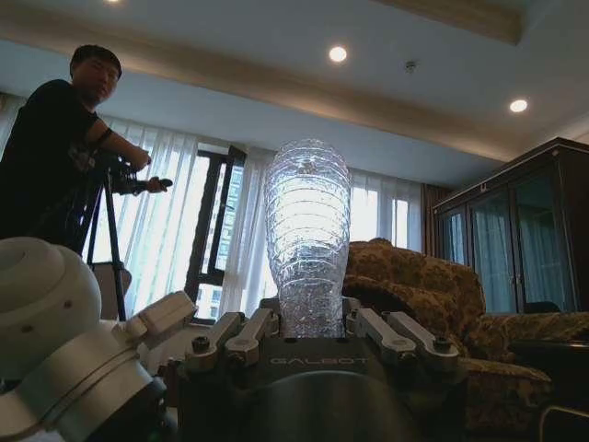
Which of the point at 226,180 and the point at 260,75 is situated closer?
the point at 260,75

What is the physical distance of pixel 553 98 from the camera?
3014 millimetres

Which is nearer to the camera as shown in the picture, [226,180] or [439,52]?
[439,52]

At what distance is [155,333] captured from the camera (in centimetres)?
28.5

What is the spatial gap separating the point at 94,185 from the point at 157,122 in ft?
7.646

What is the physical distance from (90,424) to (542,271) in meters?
3.259

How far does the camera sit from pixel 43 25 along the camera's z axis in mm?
2809

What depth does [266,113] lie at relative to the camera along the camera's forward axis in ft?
10.832

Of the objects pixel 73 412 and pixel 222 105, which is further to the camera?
pixel 222 105

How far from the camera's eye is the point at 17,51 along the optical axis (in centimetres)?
288.4

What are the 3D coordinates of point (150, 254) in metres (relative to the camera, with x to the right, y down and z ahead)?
(-1.401, 0.308, 3.616)

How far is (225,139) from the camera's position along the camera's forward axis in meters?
3.882

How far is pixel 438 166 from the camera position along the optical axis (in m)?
3.859

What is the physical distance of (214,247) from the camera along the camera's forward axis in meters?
3.780

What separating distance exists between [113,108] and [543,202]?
12.952 feet

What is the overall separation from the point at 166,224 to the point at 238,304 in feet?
3.641

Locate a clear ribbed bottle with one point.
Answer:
(308, 231)

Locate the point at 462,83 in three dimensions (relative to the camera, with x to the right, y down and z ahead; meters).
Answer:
(1.423, -1.163, 2.965)
